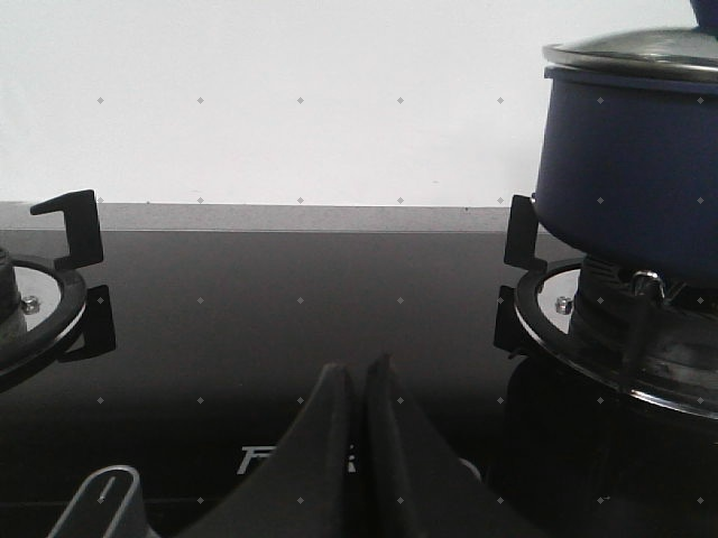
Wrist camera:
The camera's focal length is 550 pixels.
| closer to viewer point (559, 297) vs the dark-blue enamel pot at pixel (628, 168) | The dark-blue enamel pot at pixel (628, 168). |
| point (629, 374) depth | 0.269 m. |
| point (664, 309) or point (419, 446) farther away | Point (664, 309). |
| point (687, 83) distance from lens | 0.219 m. |
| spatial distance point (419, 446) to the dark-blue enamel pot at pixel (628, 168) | 0.209 m. |
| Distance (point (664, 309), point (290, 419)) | 0.184 m. |
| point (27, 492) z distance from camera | 0.215 m. |
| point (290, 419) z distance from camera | 0.259 m. |
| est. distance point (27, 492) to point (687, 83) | 0.302 m. |
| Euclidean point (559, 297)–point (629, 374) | 0.092 m. |
